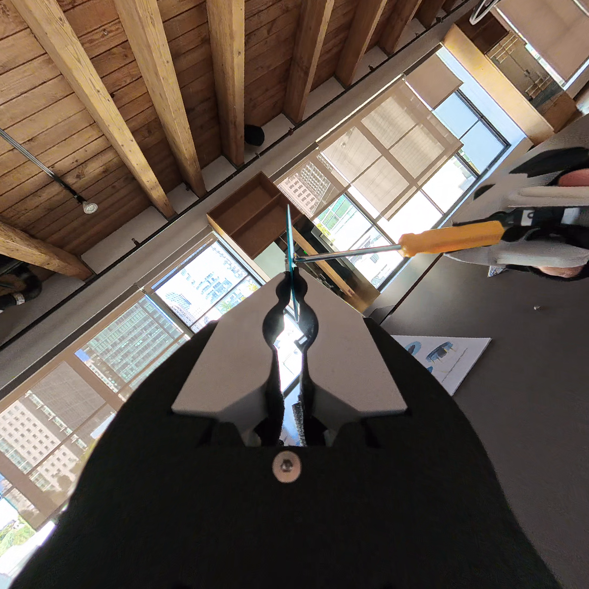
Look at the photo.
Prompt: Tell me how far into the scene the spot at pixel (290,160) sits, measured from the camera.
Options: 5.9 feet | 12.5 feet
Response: 12.5 feet

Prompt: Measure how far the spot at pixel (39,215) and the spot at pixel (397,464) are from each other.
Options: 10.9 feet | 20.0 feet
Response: 10.9 feet

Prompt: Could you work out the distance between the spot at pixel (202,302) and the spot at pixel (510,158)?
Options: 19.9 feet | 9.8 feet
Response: 19.9 feet

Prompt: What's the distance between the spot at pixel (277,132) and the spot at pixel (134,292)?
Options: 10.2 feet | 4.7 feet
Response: 10.2 feet

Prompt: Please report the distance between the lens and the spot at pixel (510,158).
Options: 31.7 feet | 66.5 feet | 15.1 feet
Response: 15.1 feet

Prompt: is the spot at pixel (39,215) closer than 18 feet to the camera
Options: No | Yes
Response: Yes

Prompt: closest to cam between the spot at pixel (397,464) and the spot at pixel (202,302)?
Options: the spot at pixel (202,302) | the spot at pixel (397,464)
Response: the spot at pixel (397,464)

